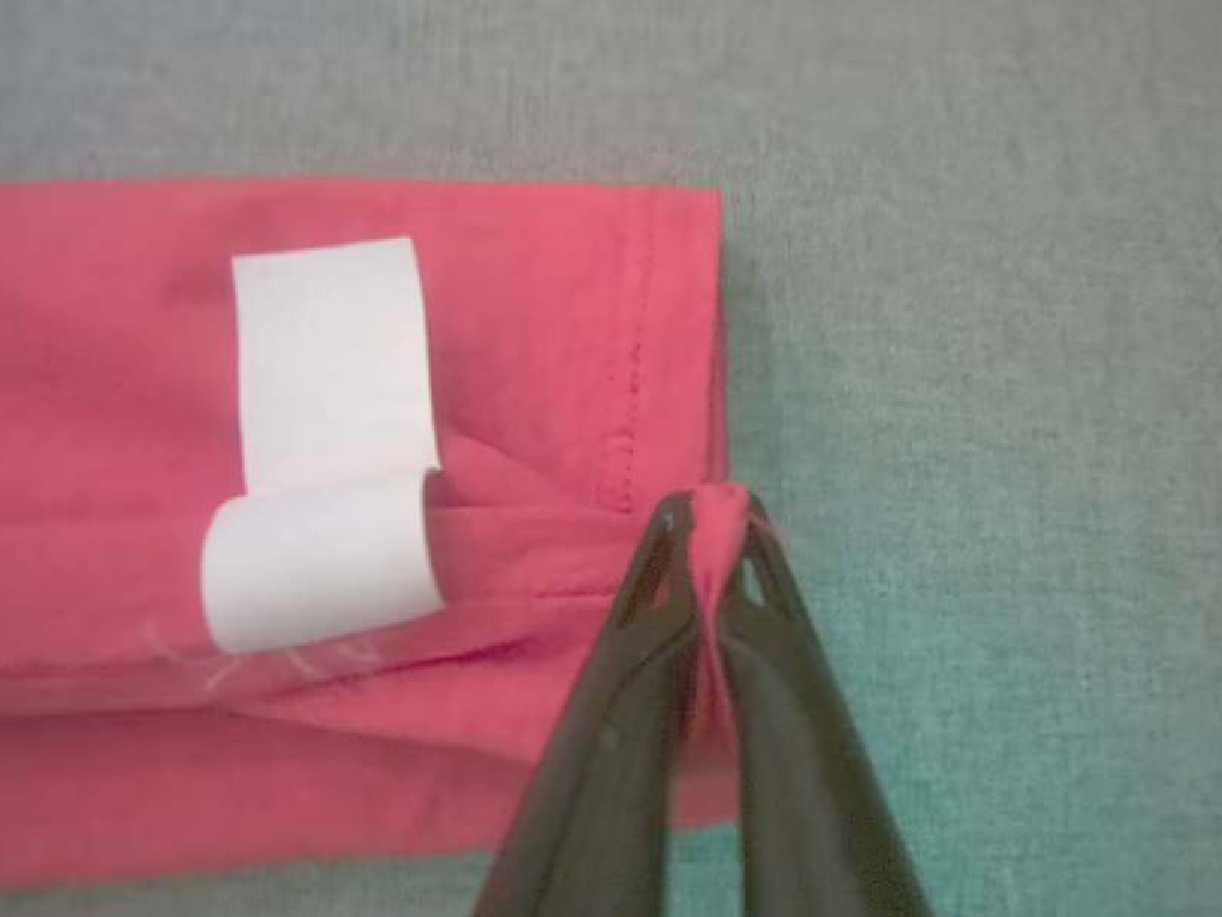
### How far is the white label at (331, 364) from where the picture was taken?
Approx. 101 mm

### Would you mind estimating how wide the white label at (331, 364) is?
Approx. 26 mm

